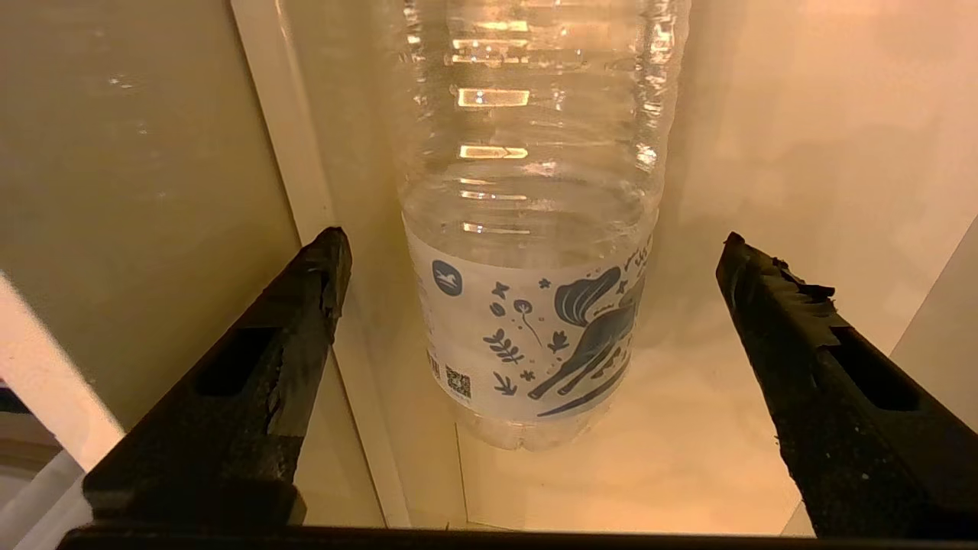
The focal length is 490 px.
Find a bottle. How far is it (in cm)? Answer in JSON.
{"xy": [534, 229], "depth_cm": 11.8}
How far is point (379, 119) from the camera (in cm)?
13.4
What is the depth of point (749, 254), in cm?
11.4
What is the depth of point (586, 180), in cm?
12.0
